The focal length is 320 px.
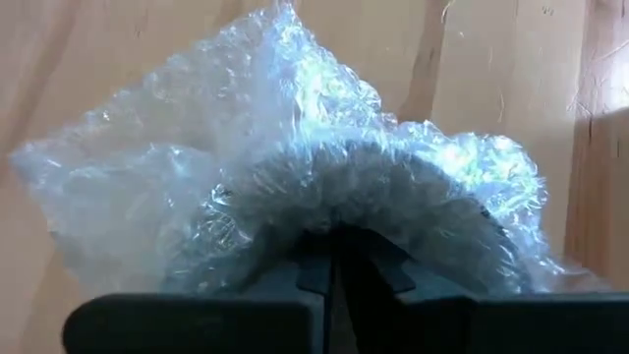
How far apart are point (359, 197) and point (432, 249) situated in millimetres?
26

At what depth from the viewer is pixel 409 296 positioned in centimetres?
5.6

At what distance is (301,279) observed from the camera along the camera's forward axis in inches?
2.48

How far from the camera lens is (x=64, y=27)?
0.422 ft

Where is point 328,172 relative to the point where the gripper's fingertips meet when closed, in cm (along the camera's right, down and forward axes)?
(-0.7, -2.0, -2.3)

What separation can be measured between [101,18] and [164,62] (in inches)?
1.27

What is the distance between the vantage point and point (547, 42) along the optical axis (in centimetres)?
14.1

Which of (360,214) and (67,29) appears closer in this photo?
(360,214)

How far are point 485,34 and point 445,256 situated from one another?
0.106 metres

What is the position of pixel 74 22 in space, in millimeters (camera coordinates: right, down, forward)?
(-98, -64, 129)

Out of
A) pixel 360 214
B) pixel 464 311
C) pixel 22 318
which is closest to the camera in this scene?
pixel 464 311

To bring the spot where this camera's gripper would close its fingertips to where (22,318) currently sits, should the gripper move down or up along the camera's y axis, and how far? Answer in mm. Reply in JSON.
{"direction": "down", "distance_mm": 37}

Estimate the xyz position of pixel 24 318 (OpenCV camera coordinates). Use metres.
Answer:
(-0.114, 0.055, 0.125)

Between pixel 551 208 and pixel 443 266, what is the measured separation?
0.084 metres

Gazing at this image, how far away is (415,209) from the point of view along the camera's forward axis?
0.088 m

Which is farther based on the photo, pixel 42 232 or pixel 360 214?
pixel 42 232

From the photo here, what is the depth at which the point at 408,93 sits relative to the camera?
13.6 centimetres

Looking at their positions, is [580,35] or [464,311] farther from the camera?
[580,35]

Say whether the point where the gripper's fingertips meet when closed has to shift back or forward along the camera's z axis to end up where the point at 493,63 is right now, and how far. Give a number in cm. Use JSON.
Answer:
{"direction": "forward", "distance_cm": 3.0}

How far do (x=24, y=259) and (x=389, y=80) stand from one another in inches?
6.50

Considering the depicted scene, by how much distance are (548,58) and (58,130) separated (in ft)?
0.690

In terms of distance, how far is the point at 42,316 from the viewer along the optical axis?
125 millimetres

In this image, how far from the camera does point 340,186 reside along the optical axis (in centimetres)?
8.8

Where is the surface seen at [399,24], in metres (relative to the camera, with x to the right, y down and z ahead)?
(0.037, -0.067, 0.137)

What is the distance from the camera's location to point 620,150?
14.1cm

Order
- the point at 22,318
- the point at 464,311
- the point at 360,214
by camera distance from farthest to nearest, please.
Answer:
the point at 22,318, the point at 360,214, the point at 464,311

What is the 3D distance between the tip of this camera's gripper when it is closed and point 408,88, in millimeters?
70
